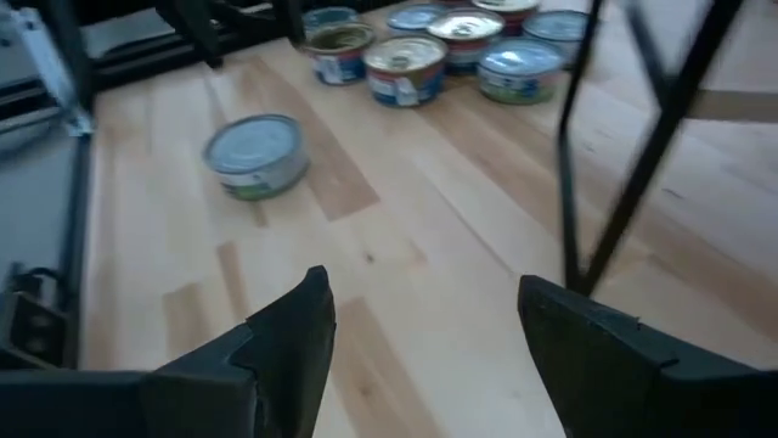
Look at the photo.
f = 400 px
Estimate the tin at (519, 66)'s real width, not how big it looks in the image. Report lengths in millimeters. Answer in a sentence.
The tin at (519, 66) measures 78 millimeters across.

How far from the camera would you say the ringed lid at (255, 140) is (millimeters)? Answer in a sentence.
The ringed lid at (255, 140) is at a depth of 345 millimeters.

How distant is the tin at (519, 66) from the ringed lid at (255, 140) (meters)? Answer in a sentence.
Between the ringed lid at (255, 140) and the tin at (519, 66), the distance is 0.261 meters.

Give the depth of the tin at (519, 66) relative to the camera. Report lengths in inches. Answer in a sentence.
From where the picture was taken, the tin at (519, 66) is about 15.2 inches away.

